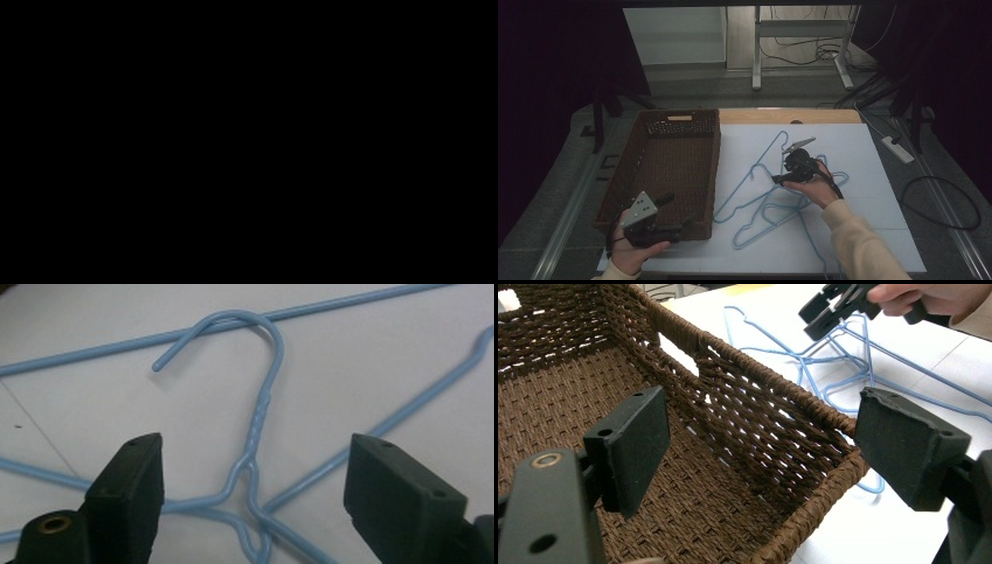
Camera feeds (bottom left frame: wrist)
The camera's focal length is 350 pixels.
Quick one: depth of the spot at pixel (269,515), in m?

Approximately 0.150 meters.

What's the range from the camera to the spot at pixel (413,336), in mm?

Roughly 184 millimeters.

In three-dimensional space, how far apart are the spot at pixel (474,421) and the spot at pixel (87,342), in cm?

approx 19.7 centimeters

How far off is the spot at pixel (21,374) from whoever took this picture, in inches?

Around 7.0 inches.

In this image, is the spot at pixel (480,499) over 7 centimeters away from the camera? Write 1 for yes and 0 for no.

1

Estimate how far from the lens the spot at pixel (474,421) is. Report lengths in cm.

Its depth is about 16.7 centimeters.

